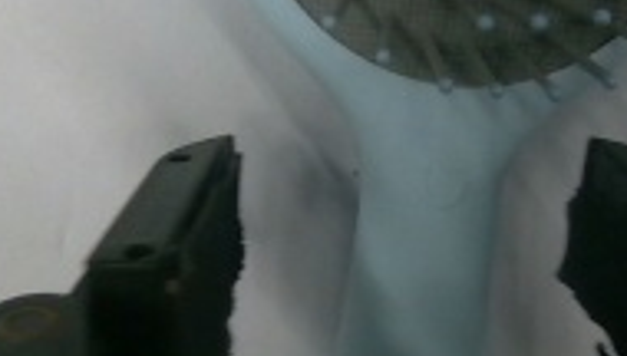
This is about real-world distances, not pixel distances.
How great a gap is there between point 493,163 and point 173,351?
4.3 cm

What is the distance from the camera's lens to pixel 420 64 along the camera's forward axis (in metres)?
0.080

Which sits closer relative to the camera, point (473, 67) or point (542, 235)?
point (473, 67)

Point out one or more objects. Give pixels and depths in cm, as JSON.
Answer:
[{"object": "hairbrush", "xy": [430, 235], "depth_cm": 8.7}]

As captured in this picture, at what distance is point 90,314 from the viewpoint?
0.218 ft

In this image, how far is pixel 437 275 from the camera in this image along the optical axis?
8.7 centimetres

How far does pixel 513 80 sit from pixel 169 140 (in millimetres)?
59

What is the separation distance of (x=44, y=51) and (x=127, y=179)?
0.079 feet

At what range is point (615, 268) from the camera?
85 mm

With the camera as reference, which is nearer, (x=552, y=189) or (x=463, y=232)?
(x=463, y=232)

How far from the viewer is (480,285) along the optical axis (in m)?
0.089

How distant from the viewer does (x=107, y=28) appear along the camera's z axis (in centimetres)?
11.3

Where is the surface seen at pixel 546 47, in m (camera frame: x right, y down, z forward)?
(0.026, -0.015, 0.079)

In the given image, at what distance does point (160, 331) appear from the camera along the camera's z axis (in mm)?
67

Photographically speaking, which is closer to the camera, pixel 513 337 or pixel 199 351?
pixel 199 351

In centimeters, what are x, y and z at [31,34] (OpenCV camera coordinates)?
(-4.4, -2.3, 11.3)

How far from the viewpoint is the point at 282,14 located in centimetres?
8.1
